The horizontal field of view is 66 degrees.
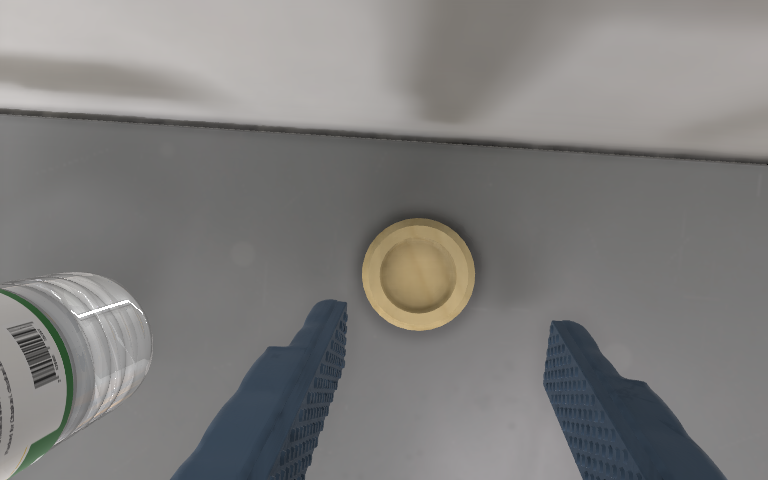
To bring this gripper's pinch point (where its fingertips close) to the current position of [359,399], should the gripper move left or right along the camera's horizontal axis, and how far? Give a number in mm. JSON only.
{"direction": "left", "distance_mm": 32}

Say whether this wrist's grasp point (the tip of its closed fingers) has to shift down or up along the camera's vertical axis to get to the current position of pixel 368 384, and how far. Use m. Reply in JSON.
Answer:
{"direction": "down", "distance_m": 0.026}

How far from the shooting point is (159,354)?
259mm

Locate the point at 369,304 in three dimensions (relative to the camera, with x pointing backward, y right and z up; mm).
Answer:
(-251, -6, -27)

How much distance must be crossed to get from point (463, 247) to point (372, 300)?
4.3 centimetres

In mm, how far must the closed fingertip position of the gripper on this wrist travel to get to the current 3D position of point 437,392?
55

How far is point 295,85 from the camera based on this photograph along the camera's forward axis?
0.536 ft

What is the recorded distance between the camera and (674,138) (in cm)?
20.7

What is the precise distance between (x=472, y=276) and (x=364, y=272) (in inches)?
1.74

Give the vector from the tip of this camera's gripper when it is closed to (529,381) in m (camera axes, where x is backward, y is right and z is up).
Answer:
(-0.044, 0.040, -0.024)

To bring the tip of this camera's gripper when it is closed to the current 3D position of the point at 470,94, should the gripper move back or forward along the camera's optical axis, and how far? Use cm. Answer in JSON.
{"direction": "back", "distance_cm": 4.6}

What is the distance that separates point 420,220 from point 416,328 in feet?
0.15

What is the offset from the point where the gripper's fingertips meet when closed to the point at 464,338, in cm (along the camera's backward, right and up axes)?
(-4.5, 1.3, -0.6)

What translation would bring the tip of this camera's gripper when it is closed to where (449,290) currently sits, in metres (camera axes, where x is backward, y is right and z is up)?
(-0.038, 0.006, 0.015)

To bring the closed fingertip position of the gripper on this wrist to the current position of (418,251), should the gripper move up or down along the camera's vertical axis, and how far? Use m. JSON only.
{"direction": "up", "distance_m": 0.031}

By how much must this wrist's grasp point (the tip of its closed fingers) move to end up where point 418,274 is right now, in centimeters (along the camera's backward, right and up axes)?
(-4.0, -0.7, 2.1)

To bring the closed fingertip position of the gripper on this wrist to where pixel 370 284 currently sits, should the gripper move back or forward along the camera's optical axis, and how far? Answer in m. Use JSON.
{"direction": "forward", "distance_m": 0.037}

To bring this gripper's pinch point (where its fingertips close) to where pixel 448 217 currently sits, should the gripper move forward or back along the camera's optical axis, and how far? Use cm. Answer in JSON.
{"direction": "forward", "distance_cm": 4.3}

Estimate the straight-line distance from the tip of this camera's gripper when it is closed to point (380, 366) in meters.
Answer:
0.06

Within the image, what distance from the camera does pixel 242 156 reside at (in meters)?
0.25
